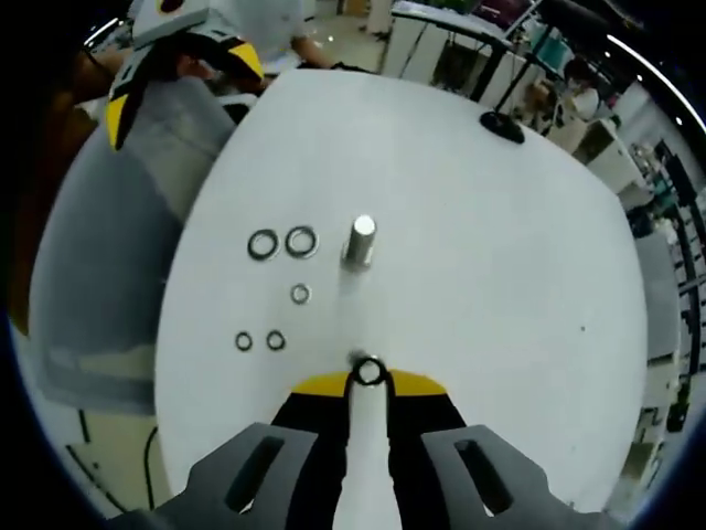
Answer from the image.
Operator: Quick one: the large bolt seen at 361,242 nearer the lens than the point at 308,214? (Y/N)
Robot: Y.
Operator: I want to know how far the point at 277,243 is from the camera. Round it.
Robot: Roughly 23 cm.
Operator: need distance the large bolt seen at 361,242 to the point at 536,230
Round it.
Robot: Roughly 28 cm.
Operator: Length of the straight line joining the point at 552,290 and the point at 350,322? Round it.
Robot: Roughly 28 cm.
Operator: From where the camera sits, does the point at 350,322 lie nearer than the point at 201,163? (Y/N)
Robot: Y.
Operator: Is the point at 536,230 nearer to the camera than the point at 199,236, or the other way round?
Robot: The point at 199,236.
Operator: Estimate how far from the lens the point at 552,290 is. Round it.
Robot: Roughly 25 cm.
